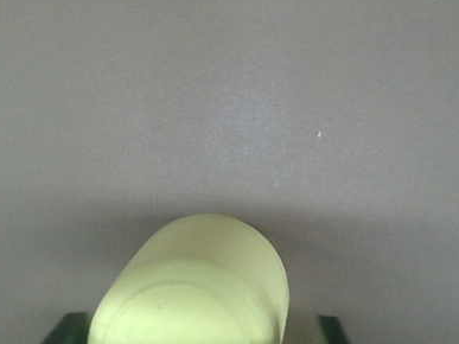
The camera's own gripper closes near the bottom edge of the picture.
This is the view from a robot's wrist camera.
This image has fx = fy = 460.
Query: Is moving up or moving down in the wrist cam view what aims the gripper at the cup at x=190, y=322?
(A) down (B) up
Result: (B)
